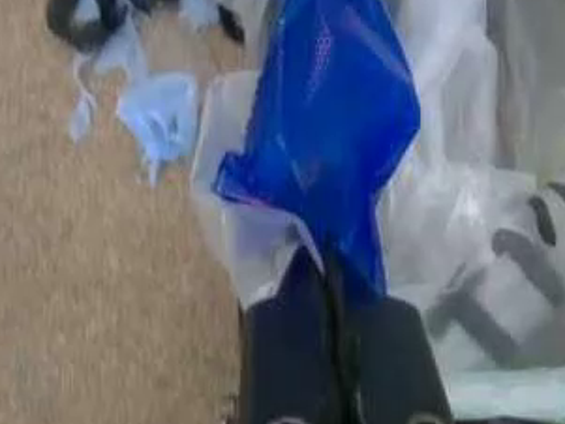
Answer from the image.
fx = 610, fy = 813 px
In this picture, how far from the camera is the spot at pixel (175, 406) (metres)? Maybe 0.405 m.
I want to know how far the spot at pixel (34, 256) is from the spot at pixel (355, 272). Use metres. About 0.345 m, straight-line.
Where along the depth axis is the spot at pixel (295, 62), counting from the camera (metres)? Close to 0.124 m.
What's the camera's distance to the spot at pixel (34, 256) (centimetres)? Somewhere near 41.5 cm.
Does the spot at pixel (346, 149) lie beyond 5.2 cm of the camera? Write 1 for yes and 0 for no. 1
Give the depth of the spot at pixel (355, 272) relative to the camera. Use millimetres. Depth: 124 mm.
